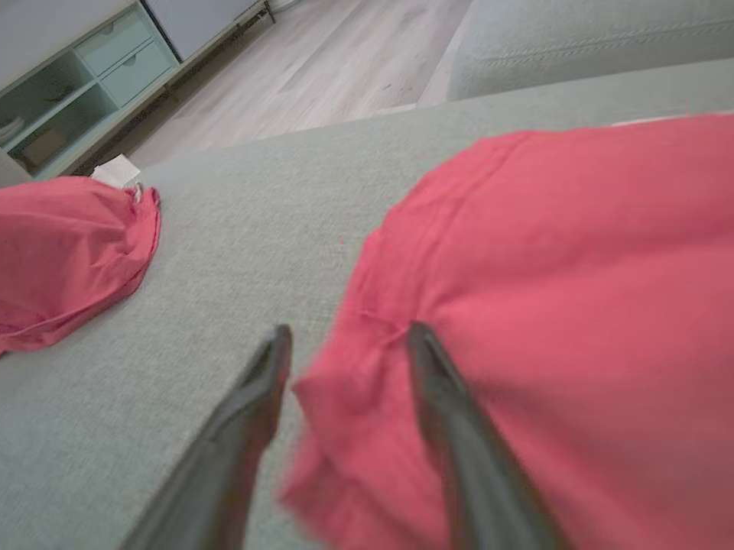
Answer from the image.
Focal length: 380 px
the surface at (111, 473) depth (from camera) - 15.4 centimetres.
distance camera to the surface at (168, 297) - 23.1 centimetres.
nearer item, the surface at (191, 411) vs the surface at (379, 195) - The surface at (191, 411).
